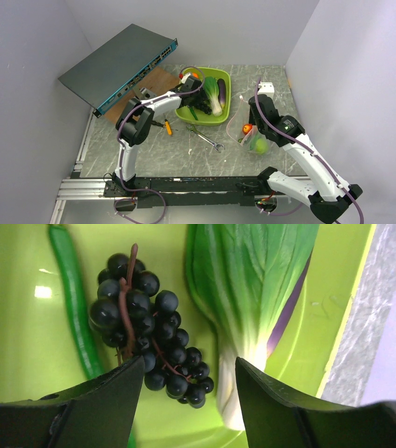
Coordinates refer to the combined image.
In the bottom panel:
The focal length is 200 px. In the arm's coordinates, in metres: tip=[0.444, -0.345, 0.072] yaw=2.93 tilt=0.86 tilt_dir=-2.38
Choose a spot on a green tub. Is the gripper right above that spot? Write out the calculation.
Green tub: pixel (28, 341)
Going straight down, the gripper lands at: (184, 358)
Error right in the image ≈ -0.098 m
Error up in the image ≈ 0.017 m
Image right, in the arm's axes = (cos(yaw), sin(yaw)) = (cos(2.93), sin(2.93)) = (-0.978, 0.210)
Image up, in the arm's axes = (-sin(yaw), cos(yaw)) = (-0.210, -0.978)
Move = error right × image right + error up × image up = -0.098 × (-0.978, 0.210) + 0.017 × (-0.210, -0.978) = (0.092, -0.037) m
New position = tip + move = (0.444, -0.345) + (0.092, -0.037) = (0.536, -0.382) m
Distance to move = √(0.092² + (-0.037)²) = 0.099 m
Lined up (within 0.02 m)? 0.099 ≥ 0.02, so no
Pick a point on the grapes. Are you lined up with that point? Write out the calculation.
Grapes: pixel (145, 327)
Going straight down, the gripper lands at: (184, 358)
Error right in the image ≈ -0.030 m
Error up in the image ≈ 0.027 m
Image right, in the arm's axes = (cos(yaw), sin(yaw)) = (cos(2.93), sin(2.93)) = (-0.978, 0.210)
Image up, in the arm's axes = (-sin(yaw), cos(yaw)) = (-0.210, -0.978)
Move = error right × image right + error up × image up = -0.030 × (-0.978, 0.210) + 0.027 × (-0.210, -0.978) = (0.024, -0.033) m
New position = tip + move = (0.444, -0.345) + (0.024, -0.033) = (0.468, -0.378) m
Distance to move = √(0.024² + (-0.033)²) = 0.041 m
Lined up (within 0.02 m)? 0.041 ≥ 0.02, so no
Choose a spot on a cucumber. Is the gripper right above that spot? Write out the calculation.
Cucumber: pixel (75, 317)
Going straight down, the gripper lands at: (184, 358)
Error right in the image ≈ -0.068 m
Error up in the image ≈ 0.032 m
Image right, in the arm's axes = (cos(yaw), sin(yaw)) = (cos(2.93), sin(2.93)) = (-0.978, 0.210)
Image up, in the arm's axes = (-sin(yaw), cos(yaw)) = (-0.210, -0.978)
Move = error right × image right + error up × image up = -0.068 × (-0.978, 0.210) + 0.032 × (-0.210, -0.978) = (0.060, -0.046) m
New position = tip + move = (0.444, -0.345) + (0.060, -0.046) = (0.504, -0.391) m
Distance to move = √(0.060² + (-0.046)²) = 0.076 m
Lined up (within 0.02 m)? 0.076 ≥ 0.02, so no
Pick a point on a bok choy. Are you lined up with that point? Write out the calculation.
Bok choy: pixel (247, 280)
Going straight down, the gripper lands at: (184, 358)
Error right in the image ≈ 0.042 m
Error up in the image ≈ 0.059 m
Image right, in the arm's axes = (cos(yaw), sin(yaw)) = (cos(2.93), sin(2.93)) = (-0.978, 0.210)
Image up, in the arm's axes = (-sin(yaw), cos(yaw)) = (-0.210, -0.978)
Move = error right × image right + error up × image up = 0.042 × (-0.978, 0.210) + 0.059 × (-0.210, -0.978) = (-0.053, -0.049) m
New position = tip + move = (0.444, -0.345) + (-0.053, -0.049) = (0.391, -0.394) m
Distance to move = √((-0.053)² + (-0.049)²) = 0.072 m
Lined up (within 0.02 m)? 0.072 ≥ 0.02, so no
